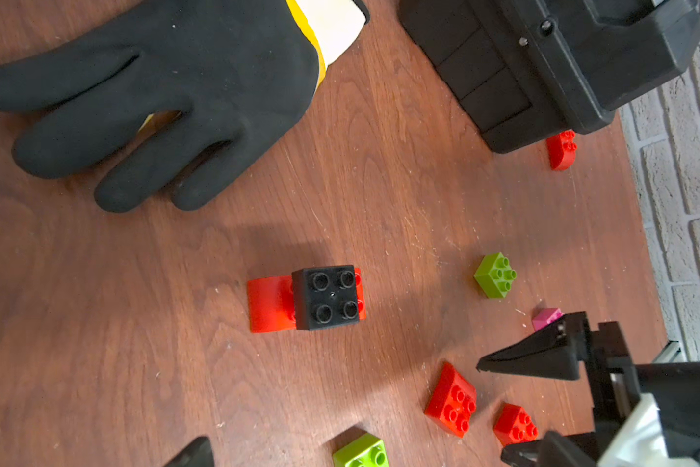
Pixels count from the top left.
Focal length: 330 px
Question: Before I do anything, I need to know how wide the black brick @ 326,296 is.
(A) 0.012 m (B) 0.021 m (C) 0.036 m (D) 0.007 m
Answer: C

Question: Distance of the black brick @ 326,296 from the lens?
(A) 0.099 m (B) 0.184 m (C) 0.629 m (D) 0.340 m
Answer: B

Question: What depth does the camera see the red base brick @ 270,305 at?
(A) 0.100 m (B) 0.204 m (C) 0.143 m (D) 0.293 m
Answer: B

